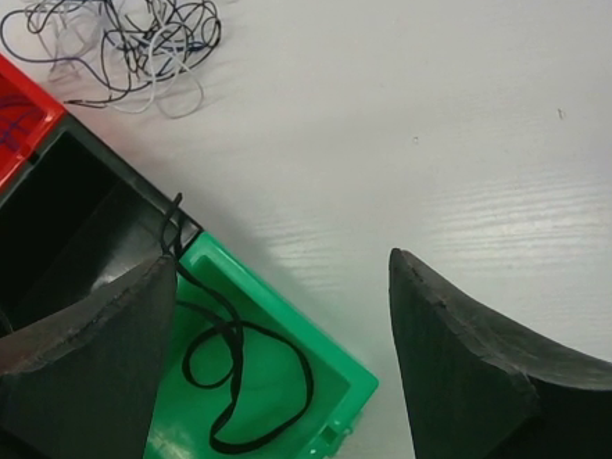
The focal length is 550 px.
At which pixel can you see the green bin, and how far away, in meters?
(292, 319), 0.277 meters

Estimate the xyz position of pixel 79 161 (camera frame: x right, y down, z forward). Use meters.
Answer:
(-0.146, -0.044, 0.350)

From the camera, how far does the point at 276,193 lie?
0.373 metres

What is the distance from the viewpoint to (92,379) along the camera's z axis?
9.2 cm

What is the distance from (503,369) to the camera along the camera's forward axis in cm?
7.4

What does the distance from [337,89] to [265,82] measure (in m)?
0.053

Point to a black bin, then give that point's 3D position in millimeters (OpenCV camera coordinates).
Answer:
(47, 228), at (-176, -1, 370)

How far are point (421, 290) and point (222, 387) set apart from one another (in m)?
0.268

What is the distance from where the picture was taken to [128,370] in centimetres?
11.0

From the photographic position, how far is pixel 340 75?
14.89 inches

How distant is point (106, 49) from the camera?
42.1 centimetres

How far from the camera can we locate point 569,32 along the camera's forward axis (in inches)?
13.85

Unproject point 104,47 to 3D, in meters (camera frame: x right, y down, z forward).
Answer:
(-0.159, -0.144, 0.422)

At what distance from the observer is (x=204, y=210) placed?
381 millimetres

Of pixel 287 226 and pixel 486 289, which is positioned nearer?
pixel 486 289

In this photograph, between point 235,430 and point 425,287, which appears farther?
point 235,430

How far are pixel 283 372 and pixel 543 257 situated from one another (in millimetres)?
174

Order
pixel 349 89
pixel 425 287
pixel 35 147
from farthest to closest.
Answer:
pixel 349 89 > pixel 35 147 > pixel 425 287

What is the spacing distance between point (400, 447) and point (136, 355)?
255 millimetres
